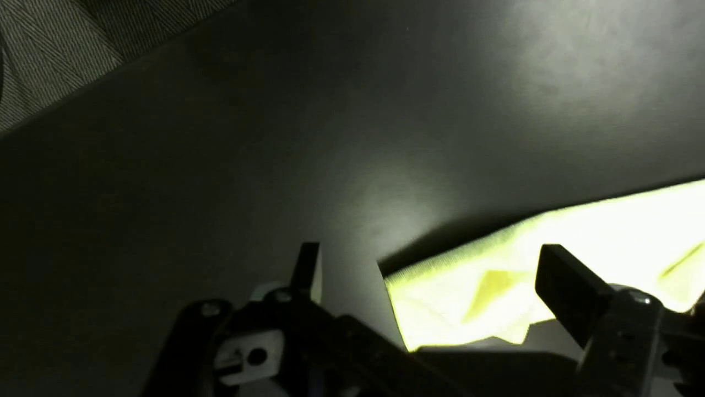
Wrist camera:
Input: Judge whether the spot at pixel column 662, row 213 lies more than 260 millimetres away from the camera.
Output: Yes
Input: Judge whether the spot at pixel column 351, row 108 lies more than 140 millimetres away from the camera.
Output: Yes
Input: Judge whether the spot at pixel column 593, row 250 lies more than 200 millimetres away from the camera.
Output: Yes
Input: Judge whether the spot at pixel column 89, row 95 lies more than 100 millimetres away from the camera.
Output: Yes
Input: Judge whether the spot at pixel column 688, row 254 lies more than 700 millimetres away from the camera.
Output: No
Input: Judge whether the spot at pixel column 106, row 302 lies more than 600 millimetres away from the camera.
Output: No
